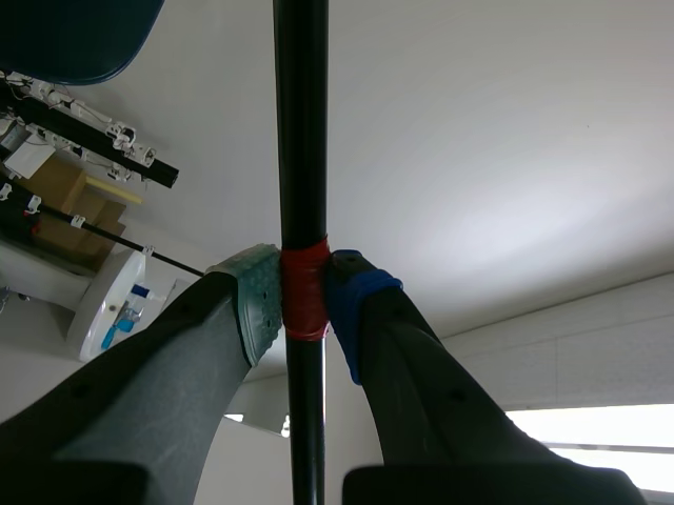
1. Is the spot at pixel <88, 125> or is the spot at pixel <590, 170> the farther one from the camera?
That would be the spot at pixel <88, 125>.
2. Figure out whether the spot at pixel <628, 367> or the spot at pixel <493, 142> is nearer the camera.
The nearer one is the spot at pixel <493, 142>.
3. please estimate depth for the spot at pixel <285, 463>
Its depth is about 2.41m.
4. depth from camera for the spot at pixel <650, 285>
Roughly 1.59m.
5. Give me the range from the camera to the spot at pixel <171, 62>.
1.32m.
6. how far away is the spot at pixel <493, 142> from the spot at pixel <88, 125>
That's roughly 1.43m.
